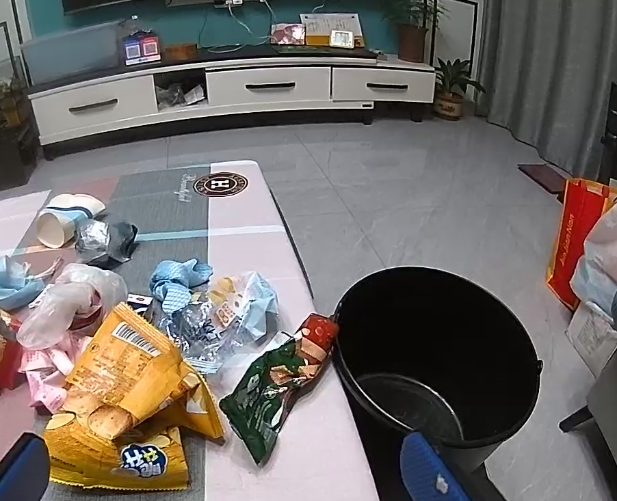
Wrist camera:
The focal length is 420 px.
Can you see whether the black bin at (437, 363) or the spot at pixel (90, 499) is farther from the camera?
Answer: The black bin at (437, 363).
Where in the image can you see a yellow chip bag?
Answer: (133, 397)
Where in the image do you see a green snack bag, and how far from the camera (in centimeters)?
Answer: (280, 383), 31.6 centimetres
